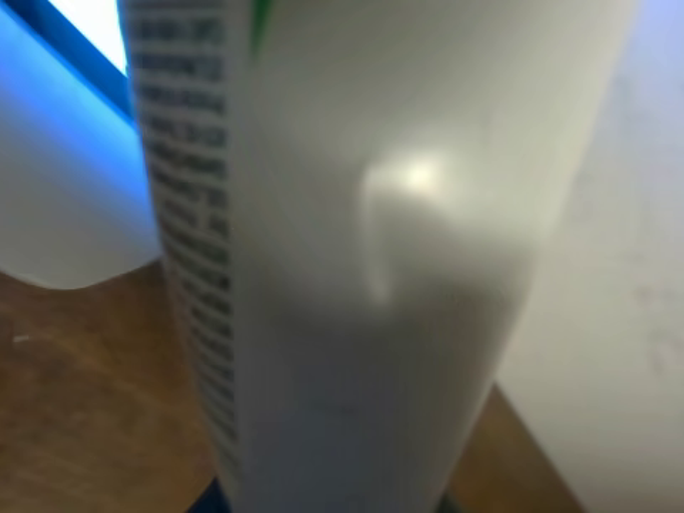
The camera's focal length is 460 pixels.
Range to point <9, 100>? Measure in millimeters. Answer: 73
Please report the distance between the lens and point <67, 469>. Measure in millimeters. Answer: 127
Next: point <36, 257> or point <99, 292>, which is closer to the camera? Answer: point <36, 257>
